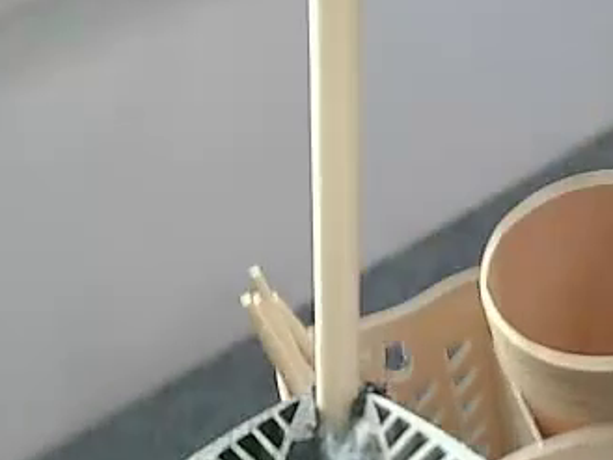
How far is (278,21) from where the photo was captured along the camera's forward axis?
0.43m

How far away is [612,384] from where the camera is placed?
0.22m

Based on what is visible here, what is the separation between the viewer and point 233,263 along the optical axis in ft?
1.64

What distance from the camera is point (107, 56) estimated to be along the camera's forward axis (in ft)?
1.33

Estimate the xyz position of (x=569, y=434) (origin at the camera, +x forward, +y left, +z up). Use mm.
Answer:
(246, -79, -62)

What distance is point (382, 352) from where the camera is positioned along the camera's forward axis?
29.7 centimetres

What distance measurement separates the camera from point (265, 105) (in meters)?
0.46

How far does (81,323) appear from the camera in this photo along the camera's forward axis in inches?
18.69

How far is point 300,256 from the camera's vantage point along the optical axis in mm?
520

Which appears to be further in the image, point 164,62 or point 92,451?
point 92,451

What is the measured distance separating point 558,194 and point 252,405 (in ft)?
0.90

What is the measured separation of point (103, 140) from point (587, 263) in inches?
9.87

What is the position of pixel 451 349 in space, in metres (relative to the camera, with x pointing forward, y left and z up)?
(0.302, -0.053, -0.043)

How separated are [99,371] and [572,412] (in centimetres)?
32.7

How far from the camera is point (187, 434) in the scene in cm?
48.6

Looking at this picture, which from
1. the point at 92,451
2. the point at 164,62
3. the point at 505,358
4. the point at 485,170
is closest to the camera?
the point at 505,358

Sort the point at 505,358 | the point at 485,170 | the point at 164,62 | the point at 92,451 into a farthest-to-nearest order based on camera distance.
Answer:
the point at 485,170, the point at 92,451, the point at 164,62, the point at 505,358

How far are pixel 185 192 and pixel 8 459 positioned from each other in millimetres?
193

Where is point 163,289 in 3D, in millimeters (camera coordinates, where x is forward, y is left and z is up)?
(488, 82, -34)

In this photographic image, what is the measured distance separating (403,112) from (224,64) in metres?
0.12
